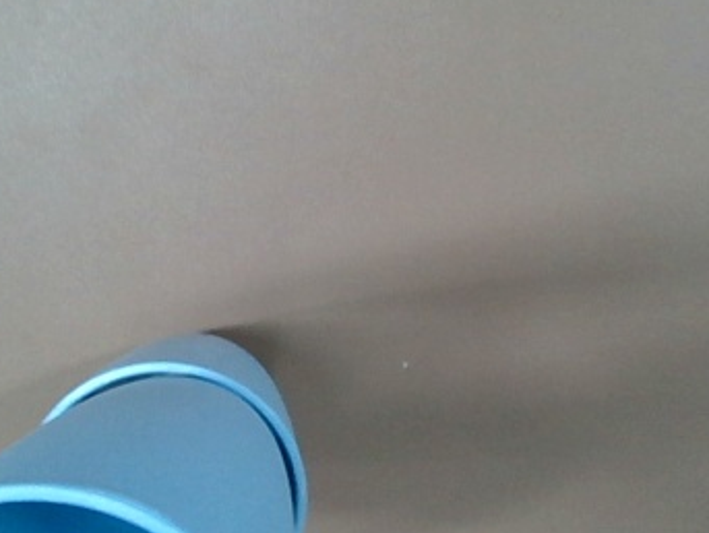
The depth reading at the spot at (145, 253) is 12.1in.
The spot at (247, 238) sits 12.1in from the camera.
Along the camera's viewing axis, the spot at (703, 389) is 12.9in out.
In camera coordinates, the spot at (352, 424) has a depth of 12.7in.
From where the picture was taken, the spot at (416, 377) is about 12.6in away.
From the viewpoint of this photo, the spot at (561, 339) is 12.7in away.
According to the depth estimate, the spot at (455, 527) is 13.1in from the camera.
